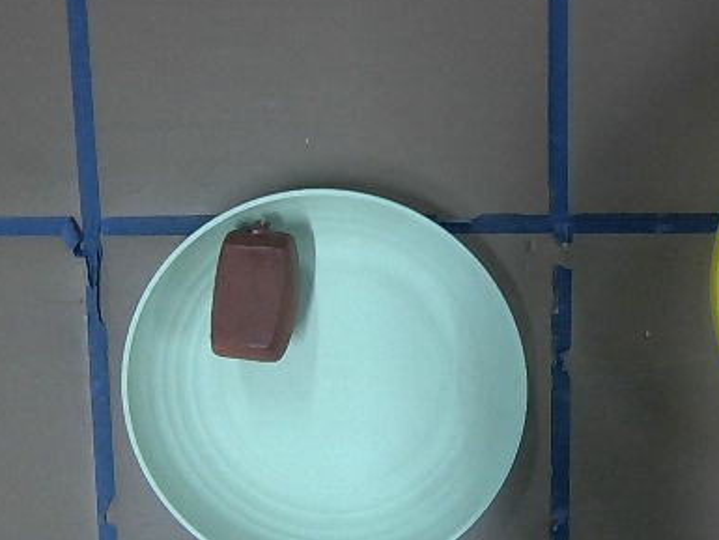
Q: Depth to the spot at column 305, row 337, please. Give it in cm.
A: Approx. 45.9 centimeters
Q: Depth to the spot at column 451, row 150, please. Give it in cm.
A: Approx. 44.4 centimeters
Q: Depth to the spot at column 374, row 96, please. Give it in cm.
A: Approx. 44.5 centimeters
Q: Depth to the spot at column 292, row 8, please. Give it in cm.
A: Approx. 44.6 centimeters
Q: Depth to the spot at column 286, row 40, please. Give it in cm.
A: Approx. 44.8 centimeters
